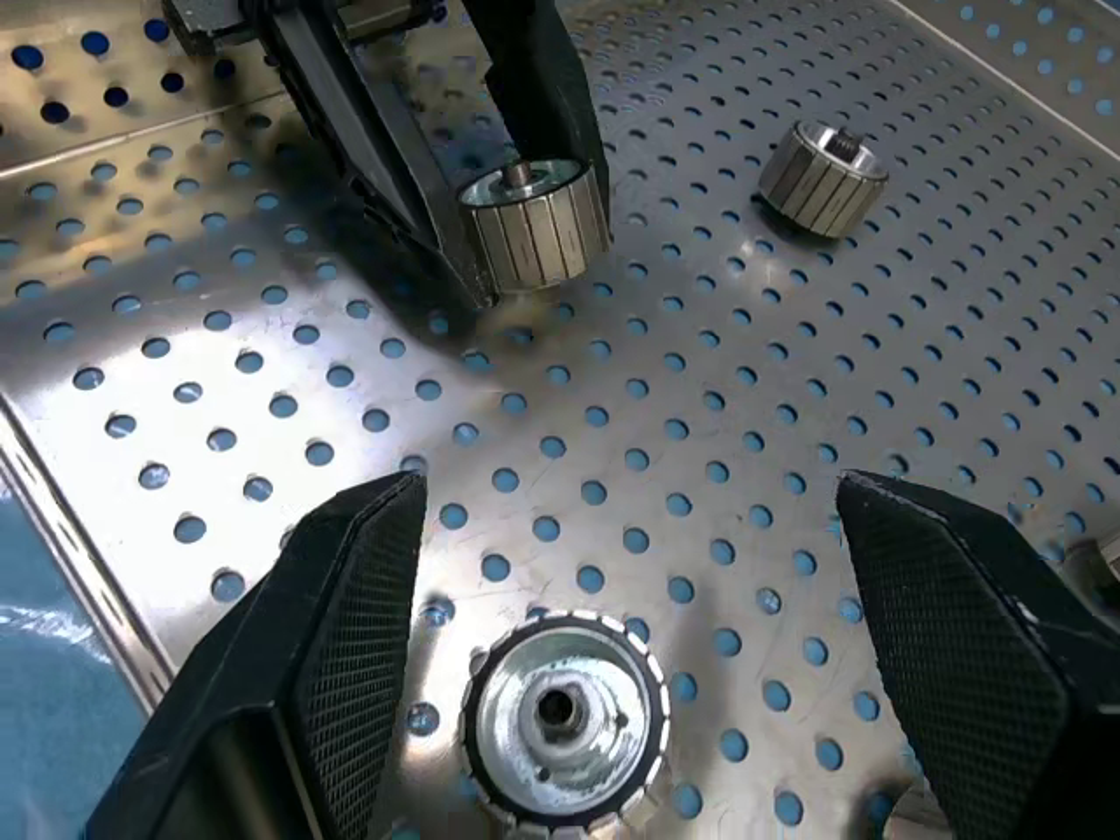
The small shiny ribbed metal roller at pixel 823,179 is roughly 3.3 cm across.
